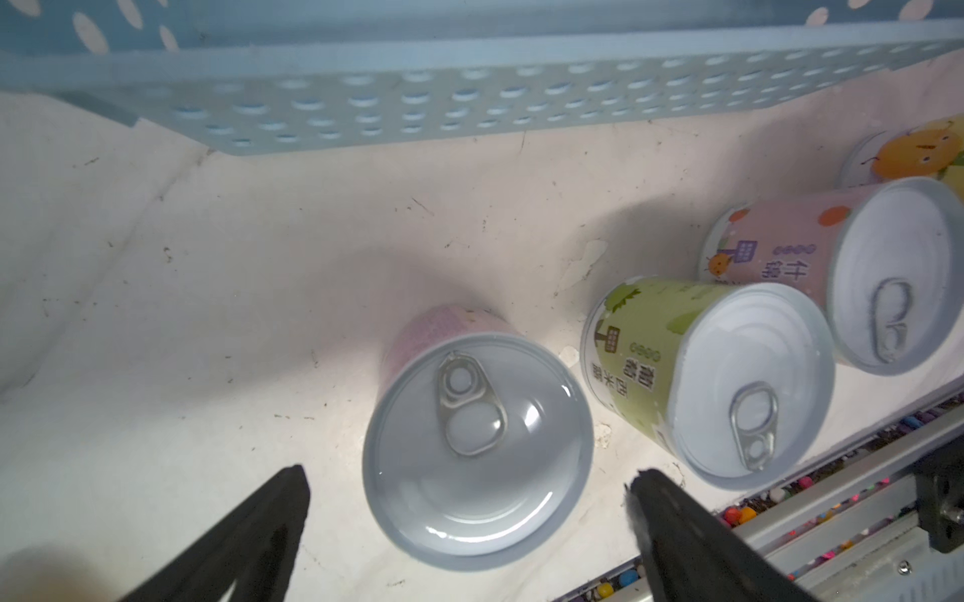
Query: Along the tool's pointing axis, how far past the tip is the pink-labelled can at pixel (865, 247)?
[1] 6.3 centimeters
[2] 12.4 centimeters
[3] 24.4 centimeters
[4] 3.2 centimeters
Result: 1
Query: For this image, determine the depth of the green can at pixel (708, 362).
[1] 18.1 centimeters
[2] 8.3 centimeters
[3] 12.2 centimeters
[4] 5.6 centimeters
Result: 3
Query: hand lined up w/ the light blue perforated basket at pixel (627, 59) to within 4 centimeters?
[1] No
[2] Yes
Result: 1
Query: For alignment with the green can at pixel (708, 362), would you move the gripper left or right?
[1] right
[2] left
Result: 1
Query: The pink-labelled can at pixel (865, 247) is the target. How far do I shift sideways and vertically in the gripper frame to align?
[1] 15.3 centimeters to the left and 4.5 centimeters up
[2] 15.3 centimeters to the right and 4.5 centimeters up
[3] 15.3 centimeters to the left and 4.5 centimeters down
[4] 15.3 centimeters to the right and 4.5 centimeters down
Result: 2
